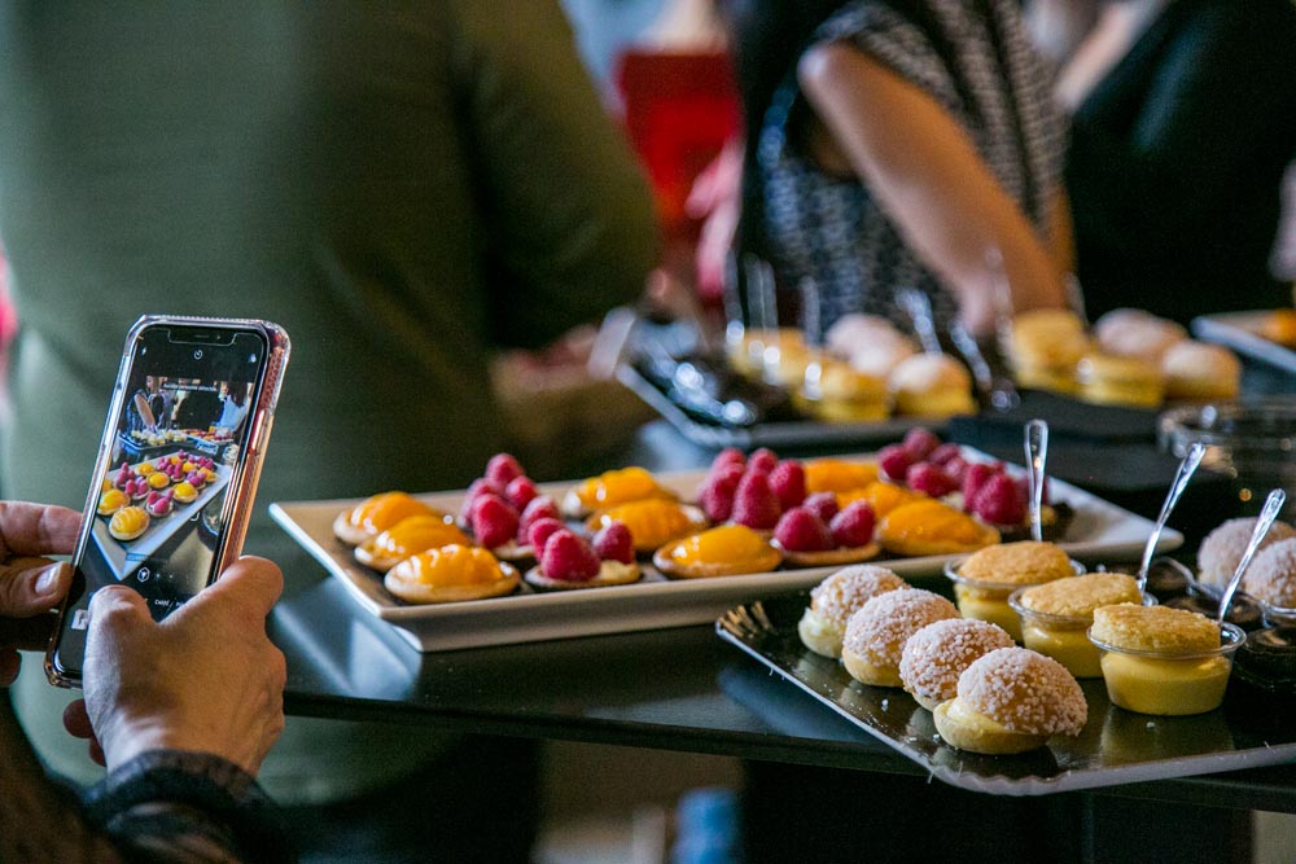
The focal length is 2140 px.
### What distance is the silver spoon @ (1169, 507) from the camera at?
112.5 centimetres

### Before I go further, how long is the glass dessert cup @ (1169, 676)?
5.8 centimetres

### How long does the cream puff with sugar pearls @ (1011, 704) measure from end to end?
6.7 centimetres

